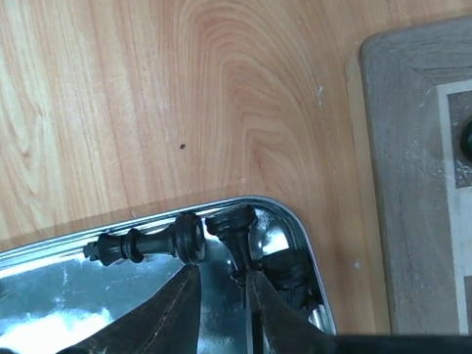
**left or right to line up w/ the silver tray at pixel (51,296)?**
Left.

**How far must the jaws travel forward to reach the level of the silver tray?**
0.7 centimetres.

